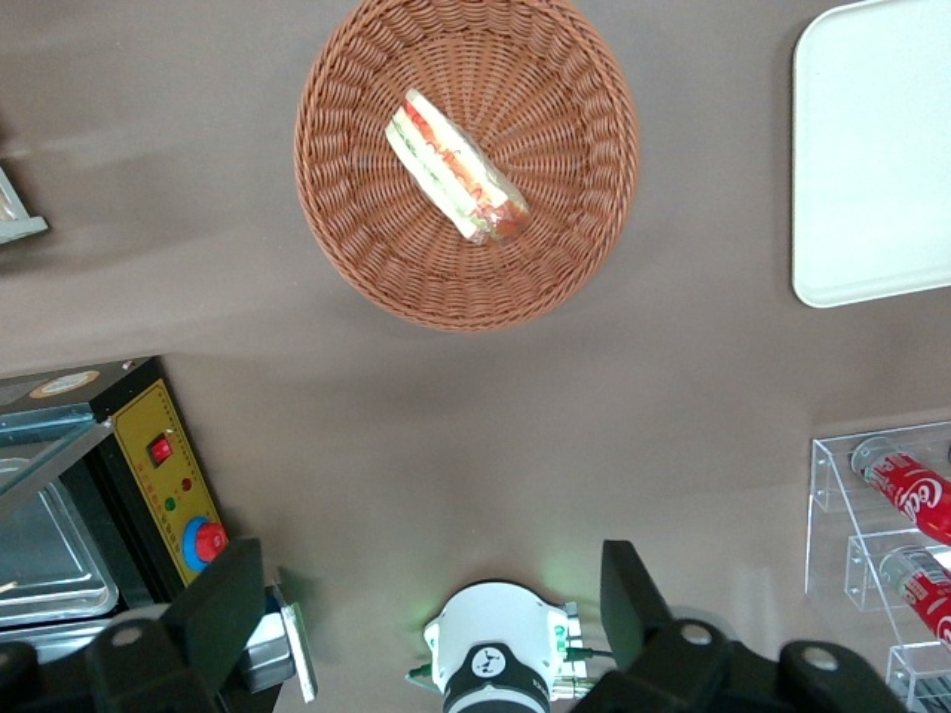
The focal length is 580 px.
- You're trying to reach the basket at x=358, y=253. Move left or right?
- left
- Moving forward 19 centimetres along where it's aimed, does the hand stay short of the basket at x=358, y=253? (yes/no)
- yes
- What forward advance puts the fingertips level with the sandwich at x=453, y=167?
- approx. 31.6 centimetres
- In its own camera frame, must the tool tip rise or drop to point straight at the basket at x=358, y=253?
- up
- Does the hand have to go higher or lower in its camera image to point at the sandwich at x=453, y=167?
- up
